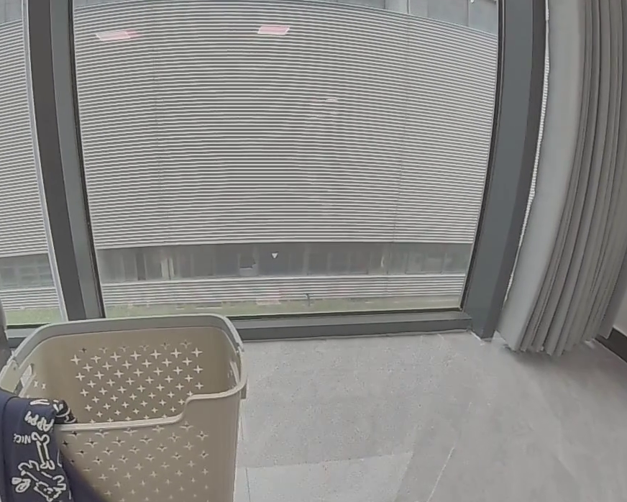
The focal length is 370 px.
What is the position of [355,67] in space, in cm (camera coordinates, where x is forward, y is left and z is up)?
(118.0, -14.9, 58.7)

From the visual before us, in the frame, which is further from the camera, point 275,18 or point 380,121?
point 380,121

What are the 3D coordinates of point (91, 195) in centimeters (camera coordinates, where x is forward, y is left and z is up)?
(106.5, 69.4, 20.0)

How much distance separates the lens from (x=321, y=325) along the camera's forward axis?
133.7 cm

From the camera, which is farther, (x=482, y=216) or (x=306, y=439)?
(x=482, y=216)

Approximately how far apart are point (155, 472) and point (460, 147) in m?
1.372

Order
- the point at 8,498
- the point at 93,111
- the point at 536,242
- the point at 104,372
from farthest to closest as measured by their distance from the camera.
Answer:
the point at 536,242
the point at 93,111
the point at 104,372
the point at 8,498

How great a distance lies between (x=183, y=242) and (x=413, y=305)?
0.920 meters

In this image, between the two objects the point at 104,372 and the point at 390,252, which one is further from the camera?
the point at 390,252

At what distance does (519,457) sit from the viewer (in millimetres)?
815

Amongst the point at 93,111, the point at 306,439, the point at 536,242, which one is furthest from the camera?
the point at 536,242

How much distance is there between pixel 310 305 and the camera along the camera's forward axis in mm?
1385

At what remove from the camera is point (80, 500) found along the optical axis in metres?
0.375

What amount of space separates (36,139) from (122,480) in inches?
36.60

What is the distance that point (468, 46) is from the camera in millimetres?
1253

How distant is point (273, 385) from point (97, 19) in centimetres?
121.8

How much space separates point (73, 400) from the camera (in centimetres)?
60.0

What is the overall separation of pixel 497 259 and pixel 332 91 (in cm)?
82.2

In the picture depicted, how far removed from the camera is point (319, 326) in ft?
4.379

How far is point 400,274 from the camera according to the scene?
1.444 meters

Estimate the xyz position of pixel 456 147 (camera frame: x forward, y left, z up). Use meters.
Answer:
(1.350, -0.519, 0.376)

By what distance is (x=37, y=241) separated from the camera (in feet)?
3.358

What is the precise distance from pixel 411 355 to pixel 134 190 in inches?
42.22
